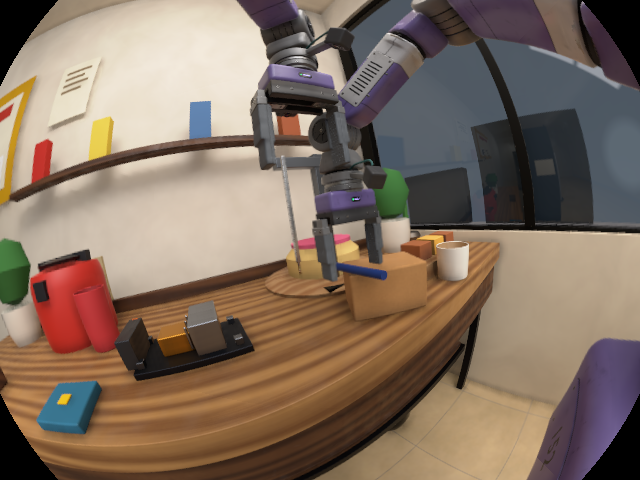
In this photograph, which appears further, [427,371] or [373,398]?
[427,371]

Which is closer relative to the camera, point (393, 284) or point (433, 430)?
point (393, 284)

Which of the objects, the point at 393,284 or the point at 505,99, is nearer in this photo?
the point at 393,284

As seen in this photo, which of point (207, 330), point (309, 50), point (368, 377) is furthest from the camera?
point (207, 330)

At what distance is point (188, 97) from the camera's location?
0.82m

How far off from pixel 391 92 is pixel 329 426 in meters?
0.55

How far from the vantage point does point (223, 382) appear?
0.818 ft

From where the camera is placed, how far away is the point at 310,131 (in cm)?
32.0

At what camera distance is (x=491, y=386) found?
734mm

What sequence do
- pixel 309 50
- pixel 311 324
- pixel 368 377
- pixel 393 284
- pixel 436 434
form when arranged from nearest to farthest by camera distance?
pixel 309 50, pixel 368 377, pixel 393 284, pixel 311 324, pixel 436 434

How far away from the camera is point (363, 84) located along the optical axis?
0.25m

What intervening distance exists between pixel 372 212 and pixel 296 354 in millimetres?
268

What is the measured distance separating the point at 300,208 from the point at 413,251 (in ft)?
2.53

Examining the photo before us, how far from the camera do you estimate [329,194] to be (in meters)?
0.30

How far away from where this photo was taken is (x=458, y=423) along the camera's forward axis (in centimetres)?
61.6

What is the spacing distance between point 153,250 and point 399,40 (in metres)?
1.13

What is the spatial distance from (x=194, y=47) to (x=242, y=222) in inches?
46.78

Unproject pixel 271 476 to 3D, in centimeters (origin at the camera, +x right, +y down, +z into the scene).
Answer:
(-8.8, 42.8, 20.7)

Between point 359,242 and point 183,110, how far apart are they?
1.18 metres

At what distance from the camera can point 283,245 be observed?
1.16 metres

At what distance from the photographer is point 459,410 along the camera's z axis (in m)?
0.69

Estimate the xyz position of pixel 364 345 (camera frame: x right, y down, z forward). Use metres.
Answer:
(0.073, 0.173, 0.316)

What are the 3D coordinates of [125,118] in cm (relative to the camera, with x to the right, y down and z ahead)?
(-100.0, -62.5, 64.3)
